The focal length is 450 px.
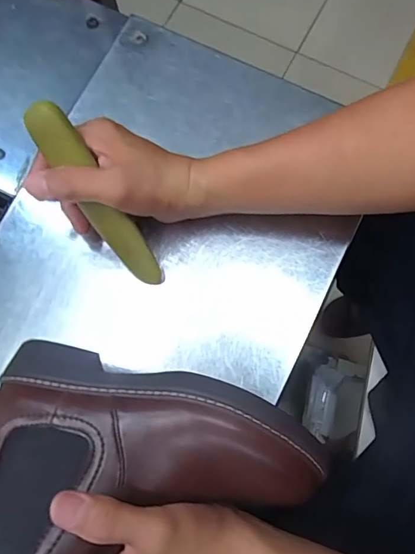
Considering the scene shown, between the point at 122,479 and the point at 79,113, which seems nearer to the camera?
the point at 122,479

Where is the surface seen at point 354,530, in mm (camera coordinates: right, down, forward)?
(136, 235, 388)

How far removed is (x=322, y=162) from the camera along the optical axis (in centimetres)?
34.2

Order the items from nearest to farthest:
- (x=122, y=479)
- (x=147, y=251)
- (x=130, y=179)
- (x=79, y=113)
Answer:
1. (x=122, y=479)
2. (x=130, y=179)
3. (x=147, y=251)
4. (x=79, y=113)

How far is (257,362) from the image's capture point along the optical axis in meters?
0.392

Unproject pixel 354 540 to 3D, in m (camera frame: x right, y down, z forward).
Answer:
(0.134, 0.242, 0.384)

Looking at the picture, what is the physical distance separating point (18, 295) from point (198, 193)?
0.188 m

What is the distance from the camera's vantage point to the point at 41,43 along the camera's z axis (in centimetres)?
50.4

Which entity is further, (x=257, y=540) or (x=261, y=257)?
(x=261, y=257)

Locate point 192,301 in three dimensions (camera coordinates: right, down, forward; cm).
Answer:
(-1.2, 2.4, 41.5)

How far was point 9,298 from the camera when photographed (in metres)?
0.422

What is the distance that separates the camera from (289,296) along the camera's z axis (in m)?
0.414

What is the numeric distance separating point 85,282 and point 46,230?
2.39 inches

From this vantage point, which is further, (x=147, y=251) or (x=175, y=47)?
(x=175, y=47)

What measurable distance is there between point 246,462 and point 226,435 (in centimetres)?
2.3

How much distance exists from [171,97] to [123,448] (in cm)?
33.6

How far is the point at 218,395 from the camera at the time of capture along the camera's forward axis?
11.88 inches

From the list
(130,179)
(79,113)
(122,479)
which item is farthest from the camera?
(79,113)

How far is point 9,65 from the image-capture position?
49.6 centimetres

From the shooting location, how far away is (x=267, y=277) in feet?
1.373

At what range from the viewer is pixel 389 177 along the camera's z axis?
1.087ft

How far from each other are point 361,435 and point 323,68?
120.8 centimetres

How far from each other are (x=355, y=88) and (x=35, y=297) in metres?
1.274
